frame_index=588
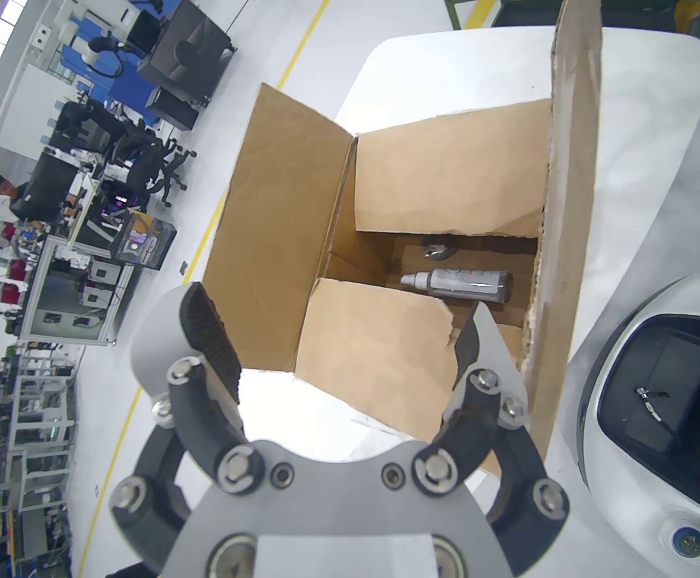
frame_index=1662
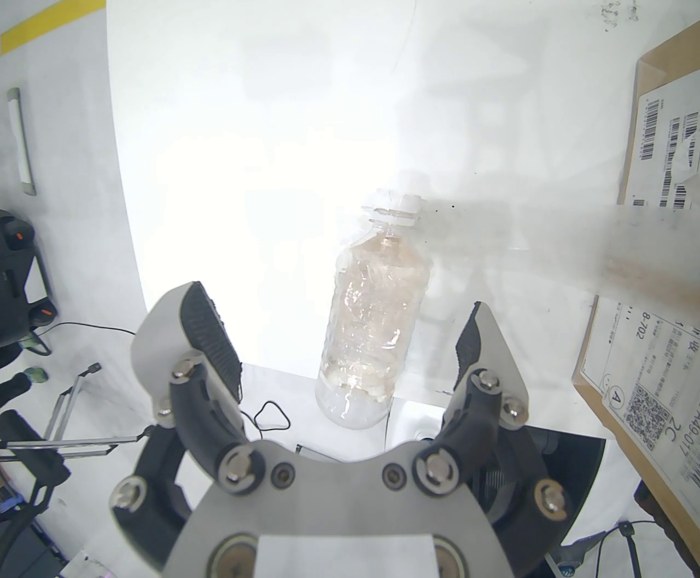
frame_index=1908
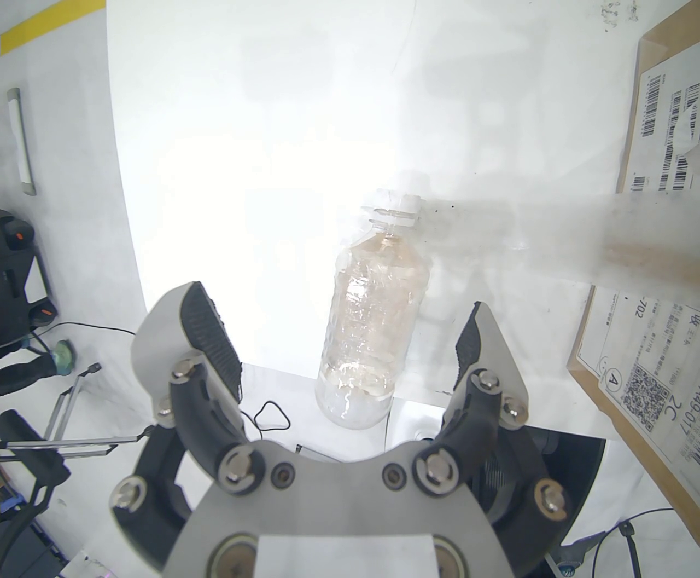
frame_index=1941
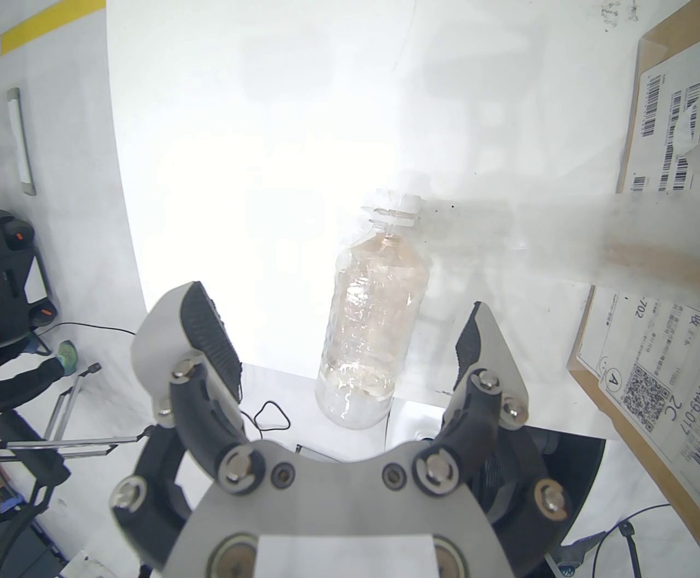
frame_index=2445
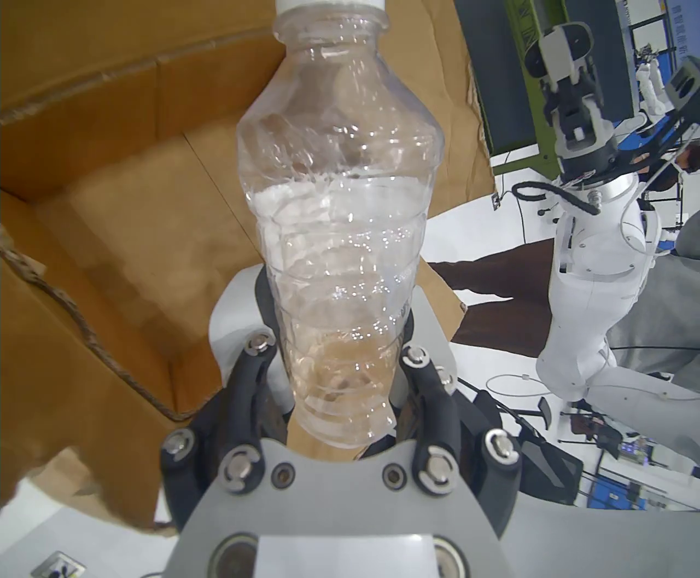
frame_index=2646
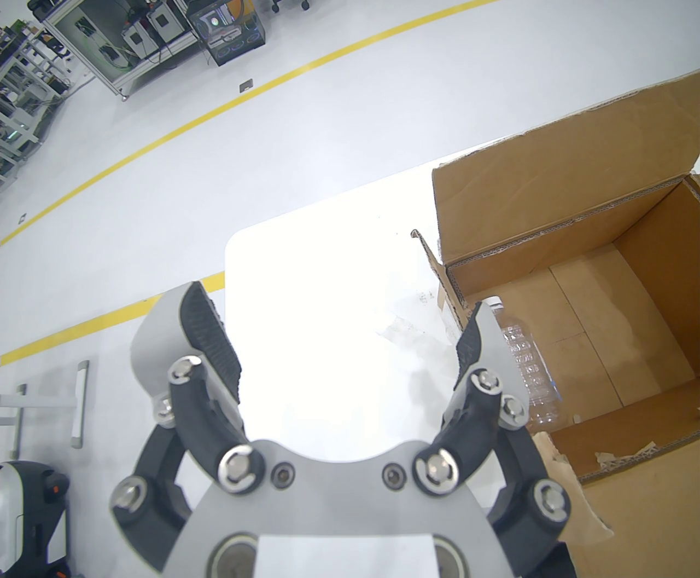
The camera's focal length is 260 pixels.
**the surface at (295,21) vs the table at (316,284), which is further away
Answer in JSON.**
{"result": "surface at (295,21)"}

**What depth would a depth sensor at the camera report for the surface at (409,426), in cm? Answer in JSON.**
{"result_cm": 40.1}

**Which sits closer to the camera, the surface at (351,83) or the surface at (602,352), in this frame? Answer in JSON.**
{"result": "surface at (602,352)"}

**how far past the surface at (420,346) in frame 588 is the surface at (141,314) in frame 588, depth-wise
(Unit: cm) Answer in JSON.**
{"result_cm": 245.3}

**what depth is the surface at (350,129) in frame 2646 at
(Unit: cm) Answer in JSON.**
{"result_cm": 148.3}

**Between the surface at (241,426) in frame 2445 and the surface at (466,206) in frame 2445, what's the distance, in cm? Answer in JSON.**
{"result_cm": 207.2}

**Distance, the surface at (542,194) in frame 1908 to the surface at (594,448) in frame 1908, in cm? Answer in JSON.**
{"result_cm": 67.1}

